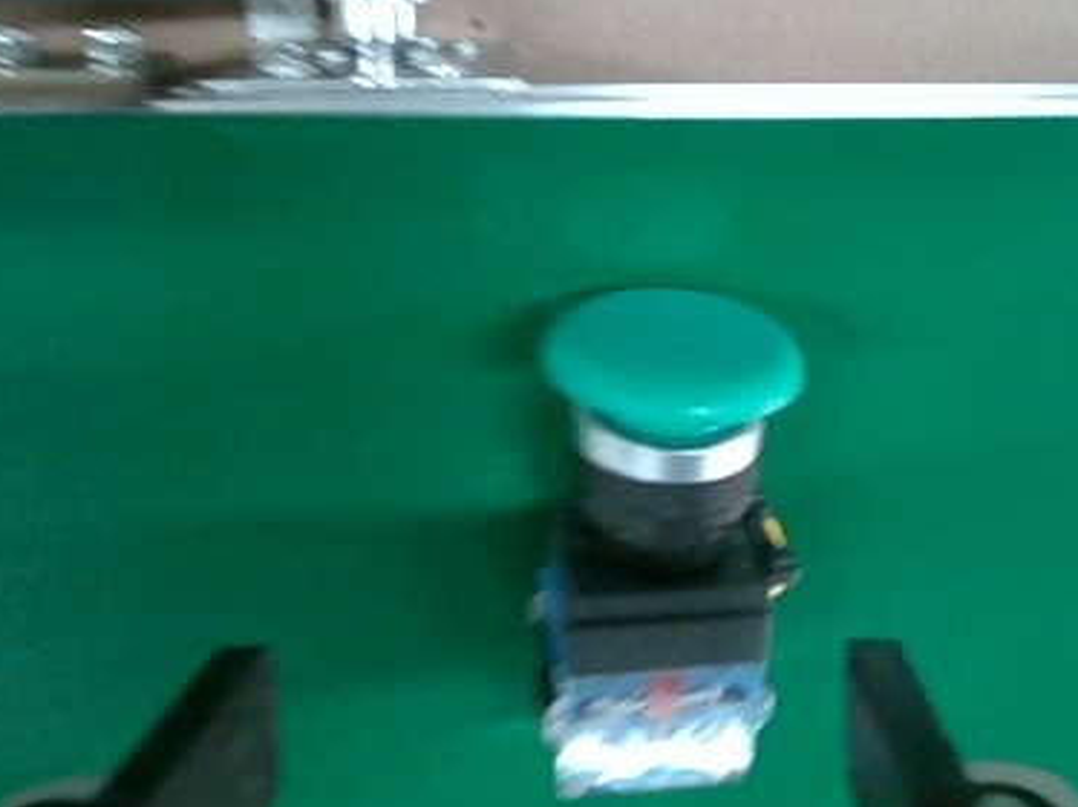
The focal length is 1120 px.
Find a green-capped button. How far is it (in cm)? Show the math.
Location: (673, 367)
Endpoints: (543, 368), (802, 368)
Size in the image = 802 − 543 = 259 px
True size ≈ 4.1 cm
Depth = focal length × true size ÷ size in the image = 1120 × 4.1 ÷ 259 = 17.7 cm
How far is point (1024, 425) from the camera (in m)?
0.204
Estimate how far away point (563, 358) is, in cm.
17.5
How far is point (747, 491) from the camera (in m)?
0.181
